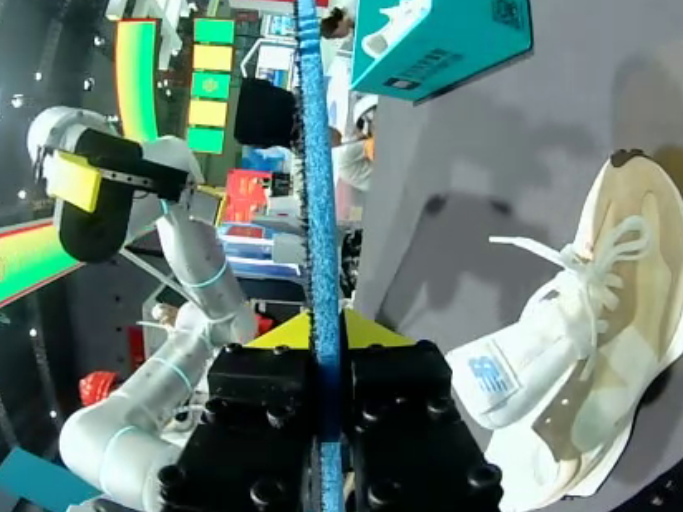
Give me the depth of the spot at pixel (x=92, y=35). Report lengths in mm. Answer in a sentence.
In camera coordinates, the spot at pixel (x=92, y=35) has a depth of 4475 mm.

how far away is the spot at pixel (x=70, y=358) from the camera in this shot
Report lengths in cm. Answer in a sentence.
The z-distance from the camera to the spot at pixel (x=70, y=358) is 546.0 cm.

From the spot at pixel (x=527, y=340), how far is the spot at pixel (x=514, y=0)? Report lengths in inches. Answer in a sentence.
The direct distance between the spot at pixel (x=527, y=340) and the spot at pixel (x=514, y=0) works out to 14.4 in.

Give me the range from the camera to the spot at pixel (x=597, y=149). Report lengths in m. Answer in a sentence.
In this image, the depth of the spot at pixel (x=597, y=149) is roughly 0.244 m.

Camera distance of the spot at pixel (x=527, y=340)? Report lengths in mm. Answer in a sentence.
The estimated depth of the spot at pixel (x=527, y=340) from the camera is 182 mm.

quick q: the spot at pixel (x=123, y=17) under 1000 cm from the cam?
yes

